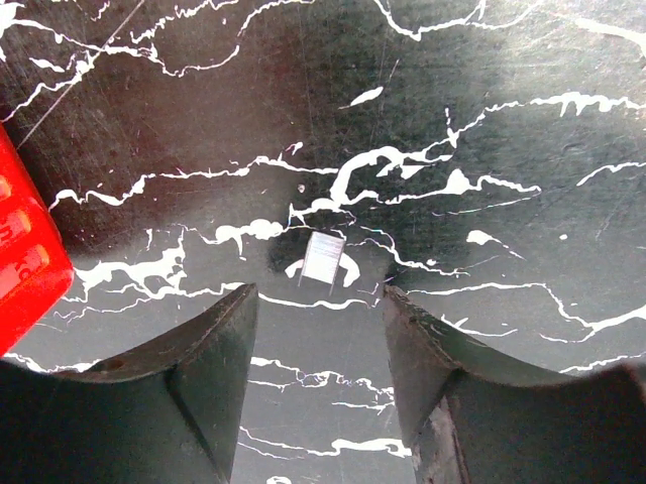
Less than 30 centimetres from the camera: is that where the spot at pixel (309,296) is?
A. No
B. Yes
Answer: B
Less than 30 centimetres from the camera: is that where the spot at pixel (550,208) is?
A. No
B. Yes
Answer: B
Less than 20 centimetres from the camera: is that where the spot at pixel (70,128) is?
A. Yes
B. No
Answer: A
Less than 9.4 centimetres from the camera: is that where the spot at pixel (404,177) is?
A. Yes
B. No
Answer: B
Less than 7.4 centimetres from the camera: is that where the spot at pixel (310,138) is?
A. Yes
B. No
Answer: B
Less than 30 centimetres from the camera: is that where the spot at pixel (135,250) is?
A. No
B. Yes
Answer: B
